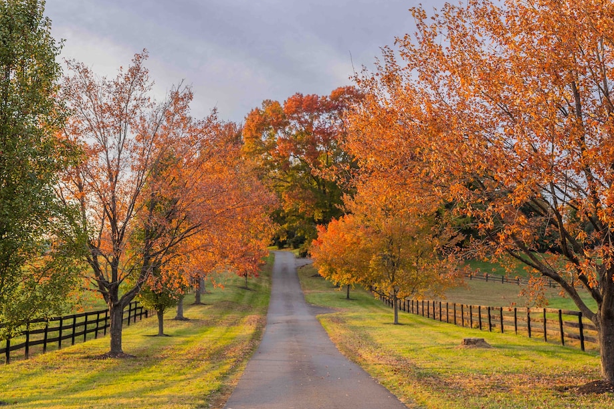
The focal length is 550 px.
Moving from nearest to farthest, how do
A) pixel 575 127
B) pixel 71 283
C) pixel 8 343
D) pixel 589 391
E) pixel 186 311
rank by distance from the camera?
pixel 575 127 < pixel 589 391 < pixel 71 283 < pixel 8 343 < pixel 186 311

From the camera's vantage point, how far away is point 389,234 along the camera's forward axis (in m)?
34.9

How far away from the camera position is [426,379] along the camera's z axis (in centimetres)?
1378

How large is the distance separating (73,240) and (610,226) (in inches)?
499

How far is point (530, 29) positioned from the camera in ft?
36.3

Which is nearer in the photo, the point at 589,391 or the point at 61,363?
the point at 589,391

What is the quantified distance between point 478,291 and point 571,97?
5076cm

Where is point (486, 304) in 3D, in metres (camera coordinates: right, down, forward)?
(16.03, 8.92, 48.63)

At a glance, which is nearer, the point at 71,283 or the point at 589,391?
the point at 589,391

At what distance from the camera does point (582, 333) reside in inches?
733

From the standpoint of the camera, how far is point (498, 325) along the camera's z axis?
26.4m

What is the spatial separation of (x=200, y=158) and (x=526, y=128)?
1448 centimetres

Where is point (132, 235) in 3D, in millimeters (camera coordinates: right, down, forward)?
(-6673, 1195, 21507)

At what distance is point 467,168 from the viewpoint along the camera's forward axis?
10.4 meters

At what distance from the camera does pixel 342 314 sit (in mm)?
39325

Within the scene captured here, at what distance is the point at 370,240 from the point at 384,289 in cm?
343

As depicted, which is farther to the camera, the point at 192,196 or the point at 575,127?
the point at 192,196

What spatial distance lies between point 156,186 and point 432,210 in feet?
37.9

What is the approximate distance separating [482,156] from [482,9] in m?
3.75

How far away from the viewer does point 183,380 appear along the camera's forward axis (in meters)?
14.7

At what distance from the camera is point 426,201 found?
1246 cm

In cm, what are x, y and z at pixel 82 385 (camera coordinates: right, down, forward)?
(-599, 485, 1503)

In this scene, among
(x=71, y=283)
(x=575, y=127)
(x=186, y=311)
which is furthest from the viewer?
(x=186, y=311)
